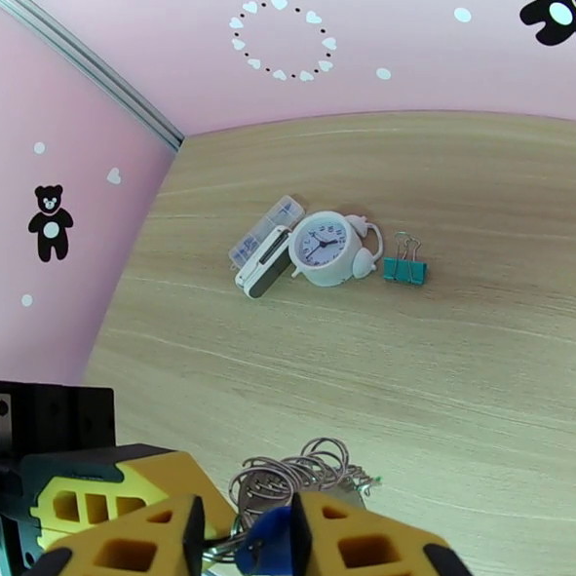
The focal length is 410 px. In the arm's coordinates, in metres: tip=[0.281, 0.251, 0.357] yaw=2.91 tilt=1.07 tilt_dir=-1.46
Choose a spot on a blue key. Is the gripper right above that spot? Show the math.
Blue key: pixel (266, 549)
Where the gripper would land: (428, 492)
Error right in the picture: about -0.005 m
Error up in the picture: about -0.013 m
Picture right, in the arm's axes = (cos(yaw), sin(yaw)) = (cos(2.91), sin(2.91)) = (-0.973, 0.230)
Picture up, in the arm's axes = (-sin(yaw), cos(yaw)) = (-0.230, -0.973)
Move = error right * picture right + error up * picture up = -0.005 * (-0.973, 0.230) + (-0.013) * (-0.230, -0.973) = (0.008, 0.011) m
Goal = tip + move = (0.281, 0.251) + (0.008, 0.011) = (0.289, 0.262) m
Length of the move = sqrt(0.008^2 + 0.011^2) = 0.014 m
Lined up (within 0.02 m)? 0.014 < 0.02, so yes
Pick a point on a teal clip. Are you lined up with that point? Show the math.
Teal clip: pixel (404, 270)
Where the gripper would land: (428, 492)
Error right in the picture: about 0.014 m (measured in the arm's xy plane; from this camera angle, the point appears left of the landing spot)
Error up in the picture: about 0.245 m
Picture right, in the arm's axes = (cos(yaw), sin(yaw)) = (cos(2.91), sin(2.91)) = (-0.973, 0.230)
Picture up, in the arm's axes = (-sin(yaw), cos(yaw)) = (-0.230, -0.973)
Move = error right * picture right + error up * picture up = 0.014 * (-0.973, 0.230) + 0.245 * (-0.230, -0.973) = (-0.070, -0.235) m
Goal = tip + move = (0.281, 0.251) + (-0.070, -0.235) = (0.211, 0.016) m
Length of the move = sqrt((-0.070)^2 + (-0.235)^2) = 0.245 m
Lined up (within 0.02 m)? 0.245 >= 0.02, so no
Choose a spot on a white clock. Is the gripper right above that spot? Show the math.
White clock: pixel (327, 248)
Where the gripper would land: (428, 492)
Error right in the picture: about -0.072 m
Error up in the picture: about 0.300 m
Picture right, in the arm's axes = (cos(yaw), sin(yaw)) = (cos(2.91), sin(2.91)) = (-0.973, 0.230)
Picture up, in the arm's axes = (-sin(yaw), cos(yaw)) = (-0.230, -0.973)
Move = error right * picture right + error up * picture up = -0.072 * (-0.973, 0.230) + 0.300 * (-0.230, -0.973) = (0.001, -0.308) m
Goal = tip + move = (0.281, 0.251) + (0.001, -0.308) = (0.282, -0.057) m
Length of the move = sqrt(0.001^2 + (-0.308)^2) = 0.308 m
Lined up (within 0.02 m)? 0.308 >= 0.02, so no
